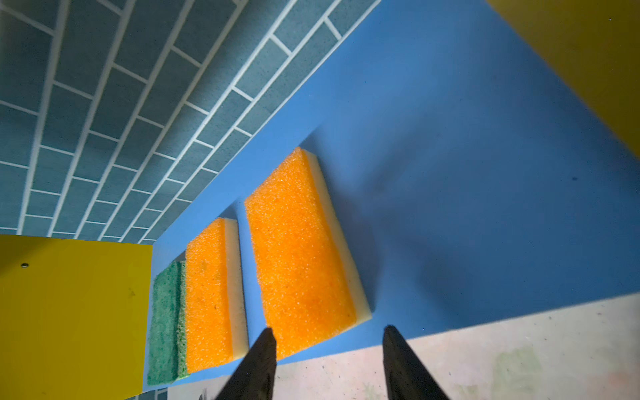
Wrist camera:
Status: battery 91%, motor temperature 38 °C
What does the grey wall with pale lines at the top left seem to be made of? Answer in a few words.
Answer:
Tiles with pale grout
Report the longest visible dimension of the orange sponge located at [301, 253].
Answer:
~11.4 centimeters
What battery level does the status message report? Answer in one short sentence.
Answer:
The battery level is 91%.
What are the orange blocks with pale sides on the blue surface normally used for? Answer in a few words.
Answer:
Cleaning and scrubbing
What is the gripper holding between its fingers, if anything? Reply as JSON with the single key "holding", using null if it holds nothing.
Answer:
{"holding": null}
